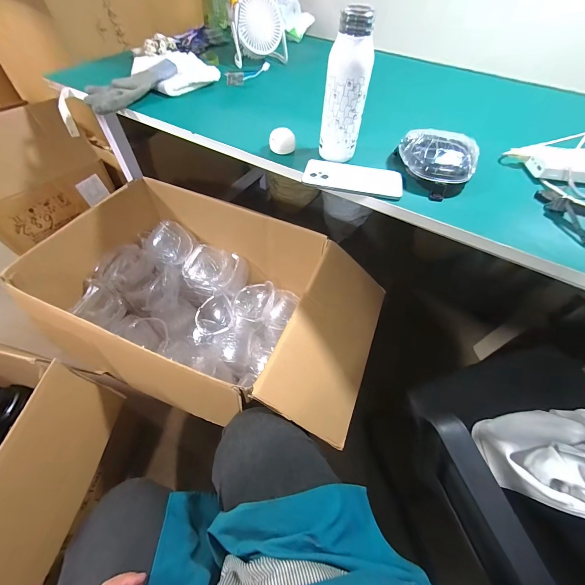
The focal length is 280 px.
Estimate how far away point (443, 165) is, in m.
0.437
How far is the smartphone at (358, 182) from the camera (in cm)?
47.8
